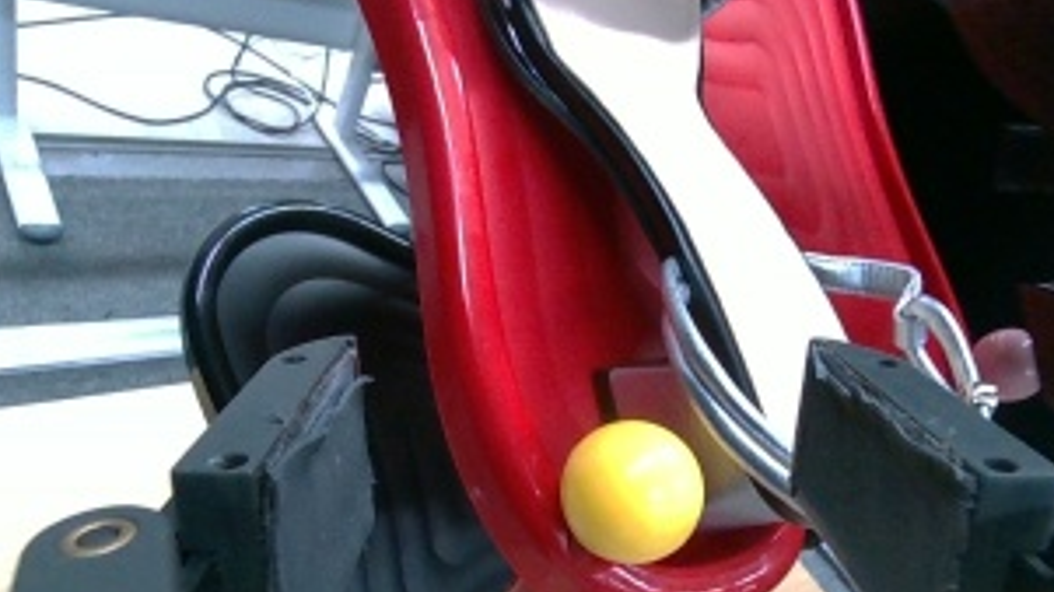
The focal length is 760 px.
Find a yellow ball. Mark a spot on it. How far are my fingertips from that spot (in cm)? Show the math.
Where the fingertips would meet: pixel (569, 370), depth: about 10.8 cm
Yellow ball: pixel (632, 474), depth: about 15.8 cm
Forward = object depth - fingertip depth = 15.8 - 10.8 = 5.0 cm
Right of the fingertips: about 1.5 cm
Down from the fingertips: about 1.9 cm
Straight-line distance = sqrt(forward^2 + right^2 + down^2) = sqrt(5.0^2 + 1.5^2 + 1.9^2) = 5.6 cm
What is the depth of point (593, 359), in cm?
21.0
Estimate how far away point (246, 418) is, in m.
0.083
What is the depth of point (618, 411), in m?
0.203
